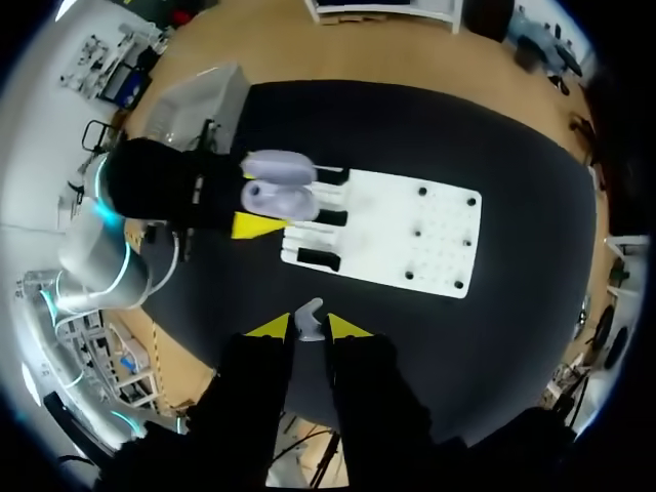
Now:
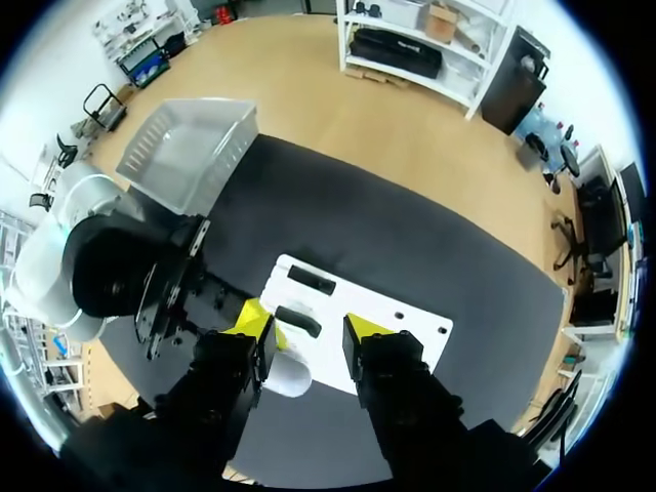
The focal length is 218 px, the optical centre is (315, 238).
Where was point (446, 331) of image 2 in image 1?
[476, 202]
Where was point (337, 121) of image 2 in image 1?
[329, 66]
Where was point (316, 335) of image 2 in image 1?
[342, 224]
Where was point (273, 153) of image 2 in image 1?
[269, 92]
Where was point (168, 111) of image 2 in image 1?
[165, 101]
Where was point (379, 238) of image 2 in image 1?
[382, 128]
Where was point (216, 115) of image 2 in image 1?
[207, 86]
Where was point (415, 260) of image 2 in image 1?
[423, 140]
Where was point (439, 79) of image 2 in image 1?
[412, 3]
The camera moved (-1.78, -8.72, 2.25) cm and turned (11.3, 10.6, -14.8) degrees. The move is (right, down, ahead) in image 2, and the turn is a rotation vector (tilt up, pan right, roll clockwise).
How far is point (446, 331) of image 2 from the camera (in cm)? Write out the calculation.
In image 1: (476, 202)
Lens distortion: too large to triangulate
Depth by eye: about 26.8 cm
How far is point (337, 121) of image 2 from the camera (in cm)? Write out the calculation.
In image 1: (329, 66)
Lens distortion: too large to triangulate
Depth by eye: about 129.0 cm
